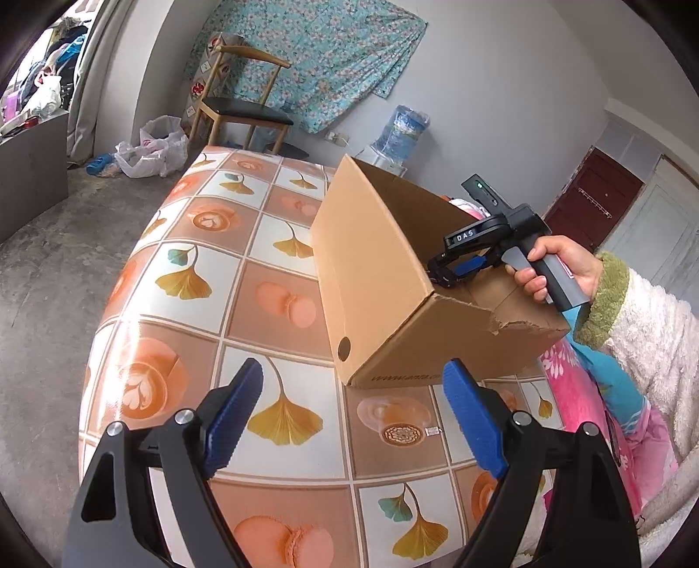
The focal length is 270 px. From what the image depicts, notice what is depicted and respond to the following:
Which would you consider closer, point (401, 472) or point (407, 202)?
point (401, 472)

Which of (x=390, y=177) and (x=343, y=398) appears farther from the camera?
(x=390, y=177)

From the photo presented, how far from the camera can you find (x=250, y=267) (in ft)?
0.829

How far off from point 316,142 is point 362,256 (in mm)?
1833

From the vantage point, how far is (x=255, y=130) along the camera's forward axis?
137.0 centimetres

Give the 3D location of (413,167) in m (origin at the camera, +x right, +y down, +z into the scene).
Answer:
(0.504, -1.016, 1.934)

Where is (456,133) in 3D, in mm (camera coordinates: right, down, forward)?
(846, -1276, 1739)

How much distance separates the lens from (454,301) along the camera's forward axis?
0.143 m

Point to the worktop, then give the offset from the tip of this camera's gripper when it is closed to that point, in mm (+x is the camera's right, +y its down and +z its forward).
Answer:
[271, 262], offset (-82, -68, 143)

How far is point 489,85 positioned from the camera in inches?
56.16

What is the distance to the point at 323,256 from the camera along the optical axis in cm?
28.9

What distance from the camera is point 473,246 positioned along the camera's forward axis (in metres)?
0.303

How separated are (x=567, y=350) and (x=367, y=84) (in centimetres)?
186.1

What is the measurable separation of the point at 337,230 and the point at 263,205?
0.144 meters

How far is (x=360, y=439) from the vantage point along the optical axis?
184 mm

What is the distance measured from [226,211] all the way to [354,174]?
162mm

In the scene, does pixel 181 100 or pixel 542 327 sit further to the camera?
pixel 181 100

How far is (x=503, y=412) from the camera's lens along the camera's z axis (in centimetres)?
7.5
